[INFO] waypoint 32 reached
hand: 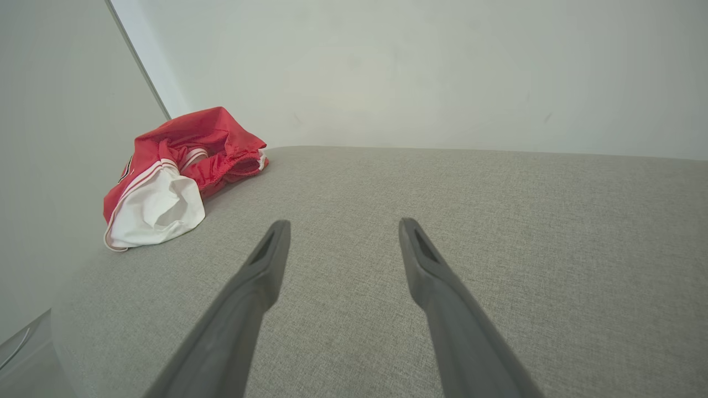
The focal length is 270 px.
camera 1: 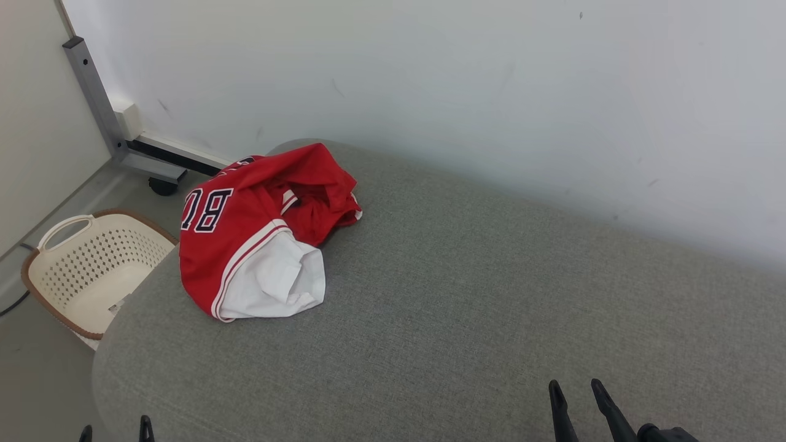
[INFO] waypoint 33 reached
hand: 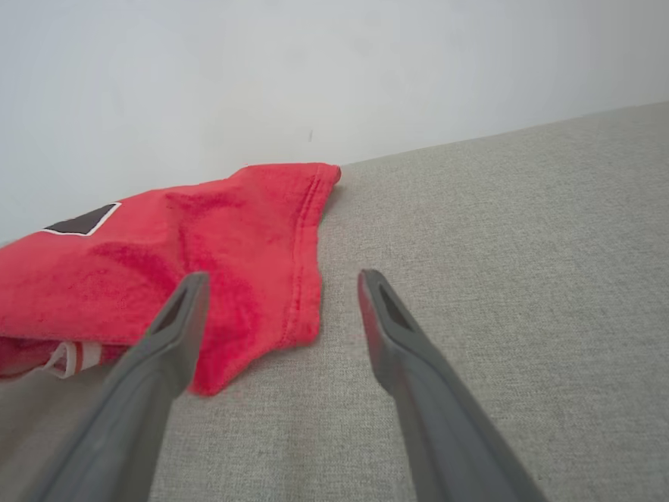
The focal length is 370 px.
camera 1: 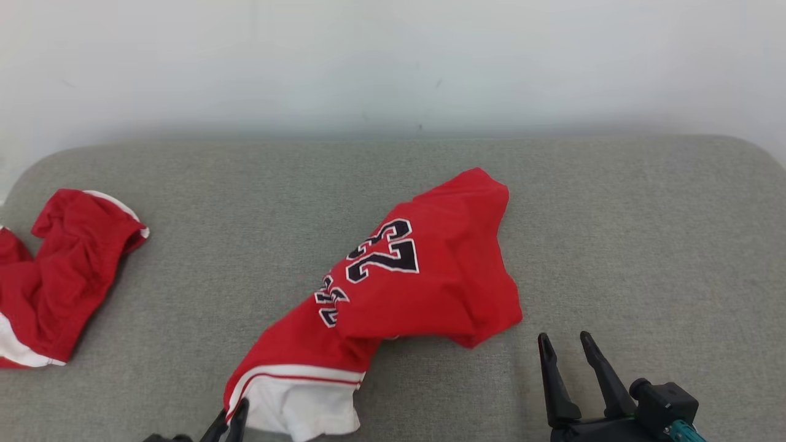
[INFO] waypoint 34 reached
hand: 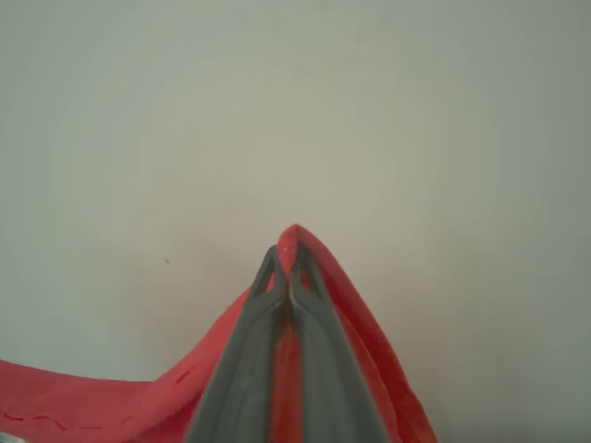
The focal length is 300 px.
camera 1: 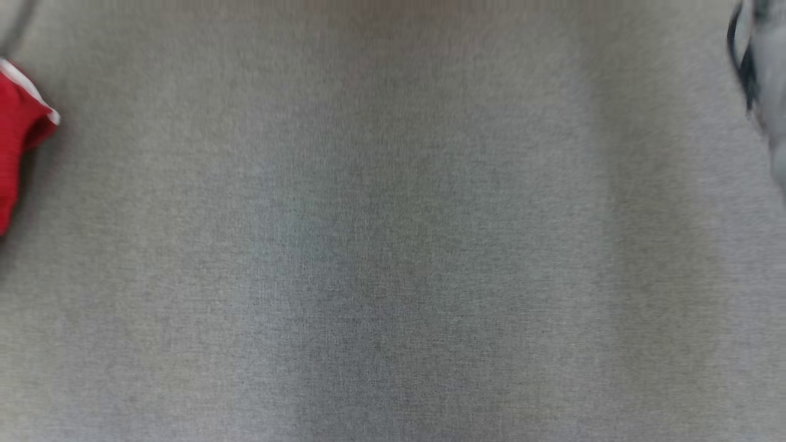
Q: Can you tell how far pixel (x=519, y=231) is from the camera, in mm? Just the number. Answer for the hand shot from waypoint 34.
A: 237
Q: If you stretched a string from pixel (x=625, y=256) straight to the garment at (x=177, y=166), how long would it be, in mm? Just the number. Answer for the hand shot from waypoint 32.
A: 535
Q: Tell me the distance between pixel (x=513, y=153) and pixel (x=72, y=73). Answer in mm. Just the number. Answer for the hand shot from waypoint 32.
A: 1126
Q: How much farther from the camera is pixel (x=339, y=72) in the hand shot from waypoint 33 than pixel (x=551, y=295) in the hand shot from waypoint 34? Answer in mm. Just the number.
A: 281
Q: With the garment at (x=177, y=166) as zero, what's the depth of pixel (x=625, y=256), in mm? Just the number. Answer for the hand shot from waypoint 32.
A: -232
